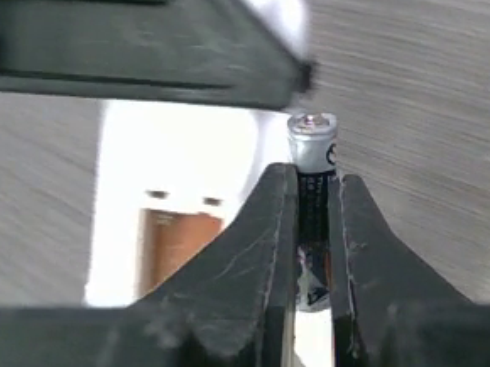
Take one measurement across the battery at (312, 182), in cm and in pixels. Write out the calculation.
True span ≈ 3.5 cm
Opposite edges: (312, 114), (312, 310)
Span in pixels = 310 - 114 = 196 px
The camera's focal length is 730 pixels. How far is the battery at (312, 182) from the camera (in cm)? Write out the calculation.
Distance = focal length * true span / span in pixels = 730 * 3.5 / 196 = 13.0 cm
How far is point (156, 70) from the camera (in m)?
0.169
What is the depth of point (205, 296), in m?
0.084
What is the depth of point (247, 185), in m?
0.178
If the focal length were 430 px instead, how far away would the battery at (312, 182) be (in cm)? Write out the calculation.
Distance = focal length * true span / span in pixels = 430 * 3.5 / 196 = 7.7 cm
